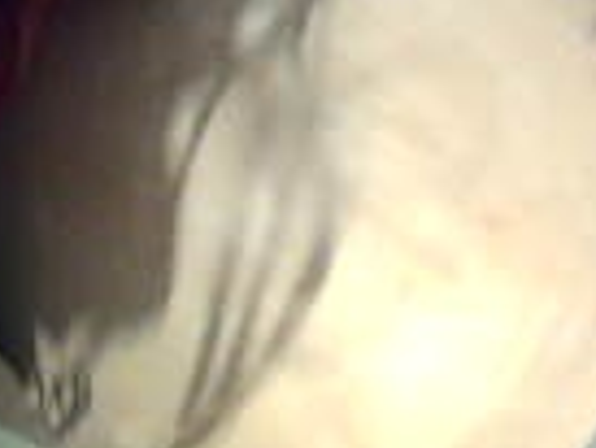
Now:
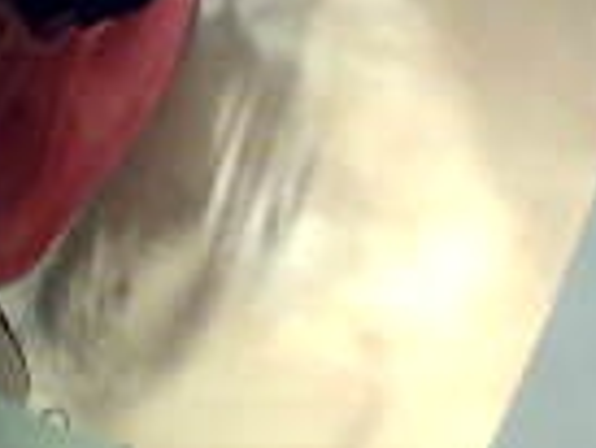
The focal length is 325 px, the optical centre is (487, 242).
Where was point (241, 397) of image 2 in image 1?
[518, 352]
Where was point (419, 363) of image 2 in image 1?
out of view
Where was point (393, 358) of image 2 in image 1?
out of view
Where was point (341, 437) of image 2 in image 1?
[547, 401]
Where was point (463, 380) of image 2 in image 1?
out of view
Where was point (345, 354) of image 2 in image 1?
[591, 319]
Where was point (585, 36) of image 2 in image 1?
out of view
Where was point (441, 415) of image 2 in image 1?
out of view
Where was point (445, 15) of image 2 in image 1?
out of view
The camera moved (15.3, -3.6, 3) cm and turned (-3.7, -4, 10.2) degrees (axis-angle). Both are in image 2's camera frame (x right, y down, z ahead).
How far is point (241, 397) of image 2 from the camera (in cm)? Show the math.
Match in image 1: (518, 352)
Lens distortion: too large to triangulate
Estimated depth: about 12.5 cm
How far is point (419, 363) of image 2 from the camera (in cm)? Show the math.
Match in image 1: out of view, so can't triangulate
Estimated depth: about 18.3 cm
